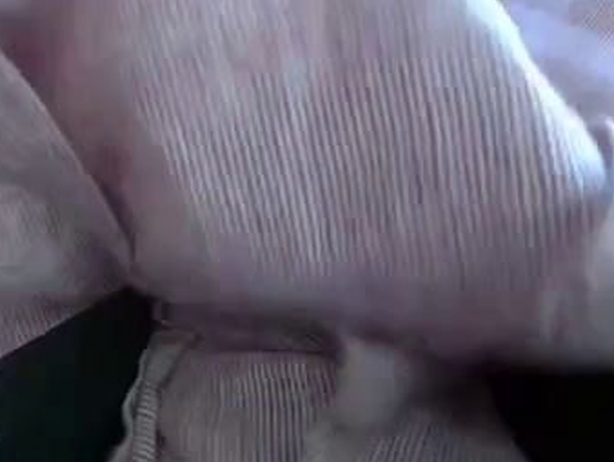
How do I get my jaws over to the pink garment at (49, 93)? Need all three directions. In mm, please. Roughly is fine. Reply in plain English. Move 44 mm left, 40 mm up and 0 mm forward.
